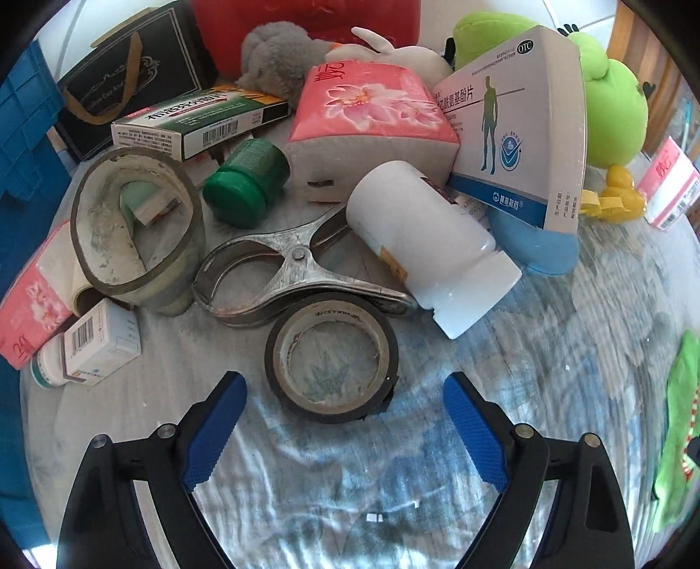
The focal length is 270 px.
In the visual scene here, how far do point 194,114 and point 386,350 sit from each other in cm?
19.0

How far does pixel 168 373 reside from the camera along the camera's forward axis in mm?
123

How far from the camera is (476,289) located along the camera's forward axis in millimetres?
97

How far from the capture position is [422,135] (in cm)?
11.1

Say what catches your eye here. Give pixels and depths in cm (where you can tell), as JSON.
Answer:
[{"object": "black gift bag", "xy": [131, 75]}, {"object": "green jar", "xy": [247, 184], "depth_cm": 13.2}, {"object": "wide grey tape roll", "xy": [136, 228]}, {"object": "white bottle", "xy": [433, 245], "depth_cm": 10.3}, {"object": "metal clamp", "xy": [298, 267], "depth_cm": 12.1}, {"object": "blue crate", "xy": [26, 145]}]

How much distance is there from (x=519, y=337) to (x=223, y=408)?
0.144 m

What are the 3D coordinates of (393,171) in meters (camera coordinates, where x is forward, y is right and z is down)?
(0.112, 0.023, -0.057)

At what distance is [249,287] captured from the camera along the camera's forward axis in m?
0.141

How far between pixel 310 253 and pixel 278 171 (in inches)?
2.55

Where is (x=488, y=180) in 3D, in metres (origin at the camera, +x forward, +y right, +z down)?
(0.091, 0.059, -0.048)

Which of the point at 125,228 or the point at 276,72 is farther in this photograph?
the point at 276,72

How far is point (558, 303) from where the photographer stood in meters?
0.126

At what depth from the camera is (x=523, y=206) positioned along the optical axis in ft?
0.235

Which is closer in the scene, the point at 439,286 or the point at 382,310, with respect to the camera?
the point at 439,286

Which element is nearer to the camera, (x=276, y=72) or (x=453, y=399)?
(x=453, y=399)

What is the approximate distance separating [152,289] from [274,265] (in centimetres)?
6.8

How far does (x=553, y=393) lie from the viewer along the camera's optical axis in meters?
0.107

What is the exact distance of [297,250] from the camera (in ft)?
0.407
